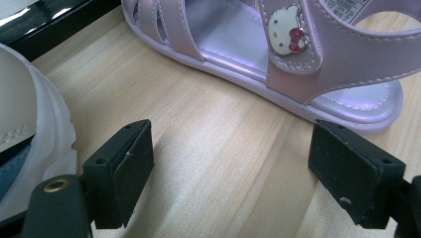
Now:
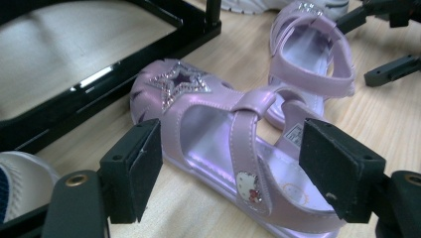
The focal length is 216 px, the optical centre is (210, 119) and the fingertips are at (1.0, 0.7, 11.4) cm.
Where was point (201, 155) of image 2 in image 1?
[216, 47]
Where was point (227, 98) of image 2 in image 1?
out of view
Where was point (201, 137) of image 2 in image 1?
[213, 29]
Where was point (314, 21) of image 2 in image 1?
out of view
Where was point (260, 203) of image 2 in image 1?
[306, 50]
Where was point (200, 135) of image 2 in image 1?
[211, 27]
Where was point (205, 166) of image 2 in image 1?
[222, 56]
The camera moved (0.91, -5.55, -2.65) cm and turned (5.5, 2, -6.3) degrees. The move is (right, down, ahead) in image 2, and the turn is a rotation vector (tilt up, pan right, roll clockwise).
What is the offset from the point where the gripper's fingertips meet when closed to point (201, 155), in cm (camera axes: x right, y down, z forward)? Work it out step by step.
In image 1: (216, 47)
Lens distortion: small
Without the rotation = (216, 47) rotated by (-5.5, -2, 6.3) degrees = (215, 70)
Shift in y = 70 - 155 = -85 px
Pixels from centre = 70 - 119 = -49 px
Depth = (focal length · move down - pixels from centre · move ahead) / shift = (216 · (-5.55) - (-49) · (-2.65)) / (-85) = (-1198.8 - 129.85) / (-85) = -1328.65 / (-85) = 15.6 cm
Right of the camera = (x - centre x) · depth / focal length = (201 - 210) · 15.6 / 216 = -0.7 cm
Down from the camera = (y - centre y) · depth / focal length = (155 - 119) · 15.6 / 216 = 2.6 cm
Offset = (right, down, depth) - fingertips = (-0.7, 2.6, 15.6) - (1.0, 0.7, 11.4) = (-1.7, 1.9, 4.2) cm
Between the fingers? no
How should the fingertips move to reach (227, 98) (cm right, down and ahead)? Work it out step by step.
In image 1: out of view, so can't triangulate
Depth by eye ≈ 12.5 cm
Right of the camera = (x - centre x) · depth / focal length = (227 - 210) · 12.5 / 216 = 1.0 cm
Down from the camera = (y - centre y) · depth / focal length = (98 - 119) · 12.5 / 216 = -1.2 cm
Offset = (right, down, depth) - fingertips = (1.0, -1.2, 12.5) - (1.0, 0.7, 11.4) = (0.0, -1.9, 1.1) cm
Between the fingers? no
